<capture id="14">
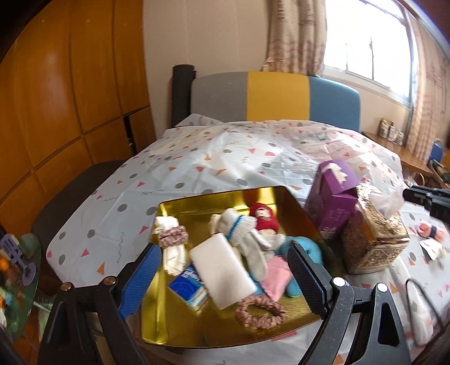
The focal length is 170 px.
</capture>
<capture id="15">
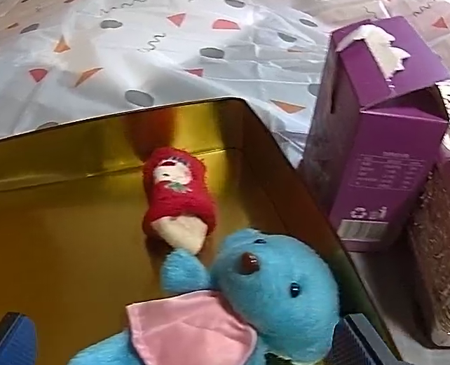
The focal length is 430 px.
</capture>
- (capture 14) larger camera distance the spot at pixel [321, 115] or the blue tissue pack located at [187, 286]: The spot at pixel [321, 115]
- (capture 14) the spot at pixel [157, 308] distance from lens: 21.2 centimetres
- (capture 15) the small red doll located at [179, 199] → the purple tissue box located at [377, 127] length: 12.7 centimetres
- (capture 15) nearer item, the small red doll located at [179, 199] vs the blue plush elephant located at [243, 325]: The blue plush elephant
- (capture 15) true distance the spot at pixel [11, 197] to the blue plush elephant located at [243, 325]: 23.2 centimetres
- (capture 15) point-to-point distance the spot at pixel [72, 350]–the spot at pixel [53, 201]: 13.7 centimetres
